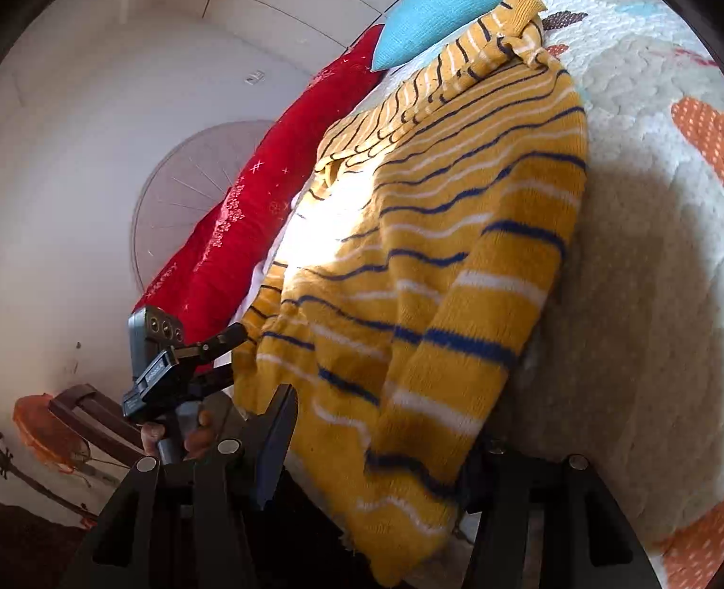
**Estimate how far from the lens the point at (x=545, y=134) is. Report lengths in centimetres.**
10.5 centimetres

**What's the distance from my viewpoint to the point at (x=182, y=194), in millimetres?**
1277 millimetres

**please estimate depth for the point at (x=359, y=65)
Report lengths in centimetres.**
74.2 centimetres

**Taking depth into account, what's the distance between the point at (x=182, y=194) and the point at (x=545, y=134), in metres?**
1.630 metres

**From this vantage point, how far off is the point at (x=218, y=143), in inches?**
56.3 inches

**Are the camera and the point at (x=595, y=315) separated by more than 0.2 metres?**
No

